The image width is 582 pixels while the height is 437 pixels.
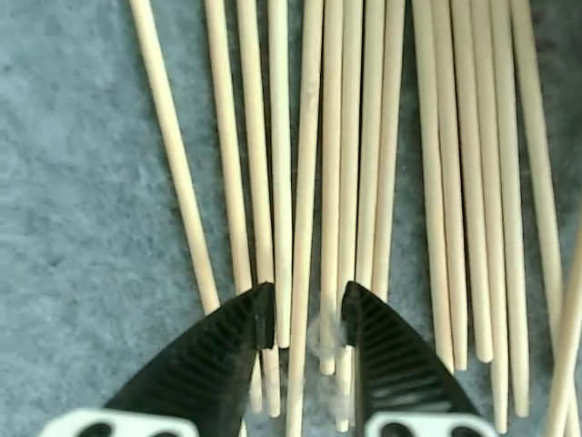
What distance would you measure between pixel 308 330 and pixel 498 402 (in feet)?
0.24

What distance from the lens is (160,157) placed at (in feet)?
0.44

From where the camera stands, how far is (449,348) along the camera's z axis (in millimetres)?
145

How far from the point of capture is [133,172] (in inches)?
5.27

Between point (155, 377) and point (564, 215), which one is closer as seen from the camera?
point (155, 377)

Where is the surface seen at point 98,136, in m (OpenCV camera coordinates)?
(-0.065, -0.026, 0.131)

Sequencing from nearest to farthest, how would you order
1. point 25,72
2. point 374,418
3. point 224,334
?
point 374,418 < point 224,334 < point 25,72

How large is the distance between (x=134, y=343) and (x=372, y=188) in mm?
98

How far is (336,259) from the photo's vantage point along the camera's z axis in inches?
5.51

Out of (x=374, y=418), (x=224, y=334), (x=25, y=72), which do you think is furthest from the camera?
(x=25, y=72)

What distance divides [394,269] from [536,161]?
58 millimetres

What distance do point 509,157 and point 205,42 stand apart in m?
0.10

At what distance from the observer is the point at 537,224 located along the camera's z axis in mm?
141

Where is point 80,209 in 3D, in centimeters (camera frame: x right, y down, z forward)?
(-7.3, -0.3, 13.5)

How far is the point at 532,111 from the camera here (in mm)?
132

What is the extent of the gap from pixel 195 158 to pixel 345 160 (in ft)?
0.16

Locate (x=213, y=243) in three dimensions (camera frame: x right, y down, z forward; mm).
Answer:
(-30, 8, 139)

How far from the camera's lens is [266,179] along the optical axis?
133 mm

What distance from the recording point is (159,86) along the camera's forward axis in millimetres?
127

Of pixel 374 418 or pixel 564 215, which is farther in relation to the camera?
pixel 564 215

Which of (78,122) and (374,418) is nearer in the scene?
(374,418)

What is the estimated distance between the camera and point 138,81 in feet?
0.42

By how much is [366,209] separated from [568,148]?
7.2cm
